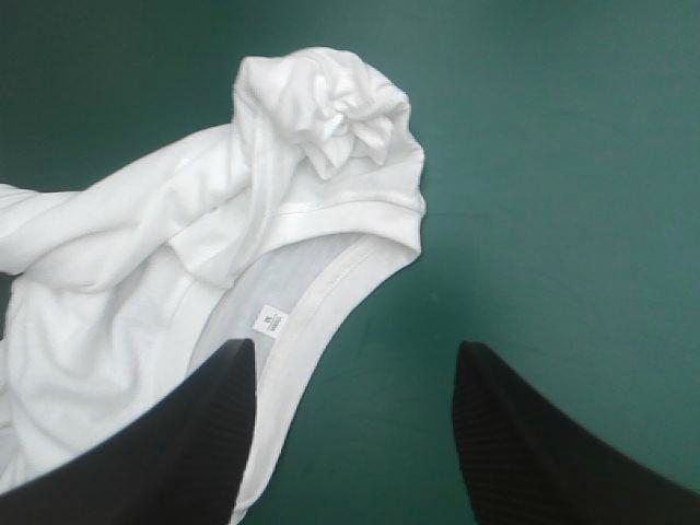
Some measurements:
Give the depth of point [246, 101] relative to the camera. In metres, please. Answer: Approximately 0.280 metres.
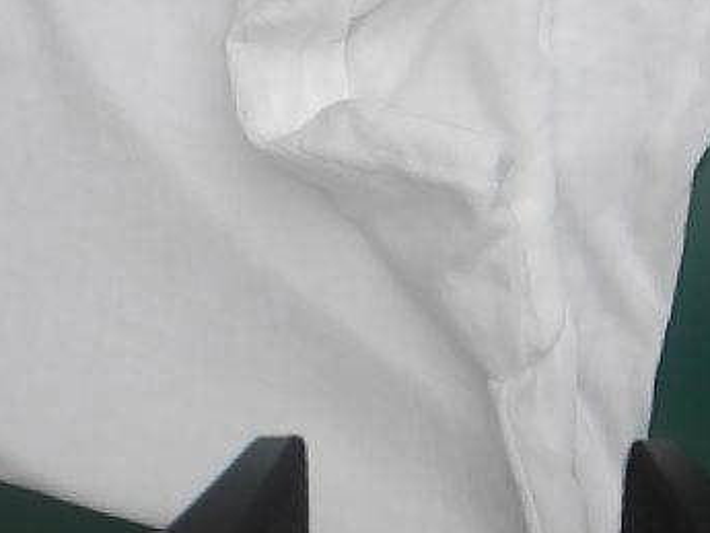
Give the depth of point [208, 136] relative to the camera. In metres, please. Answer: Approximately 0.319 metres.
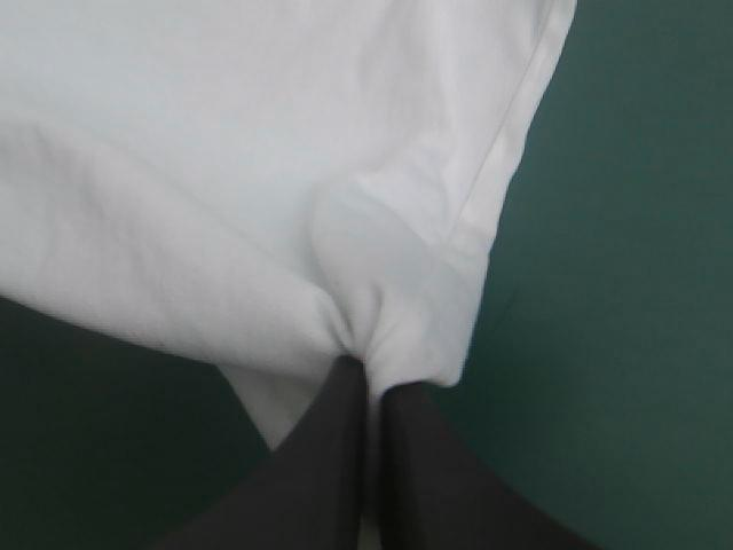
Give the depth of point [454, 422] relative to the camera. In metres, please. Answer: Approximately 0.215 metres.
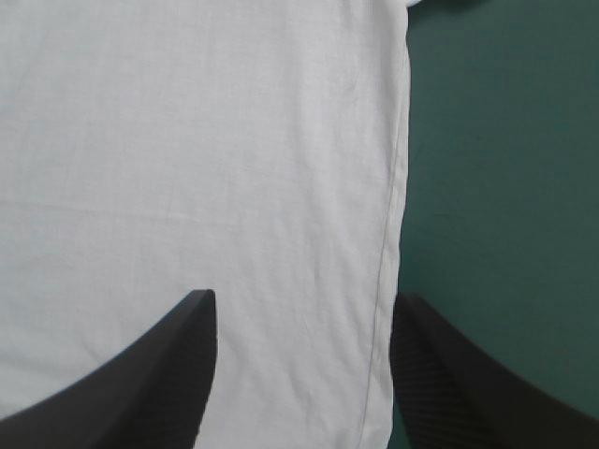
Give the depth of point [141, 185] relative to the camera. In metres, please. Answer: Approximately 0.330 metres.
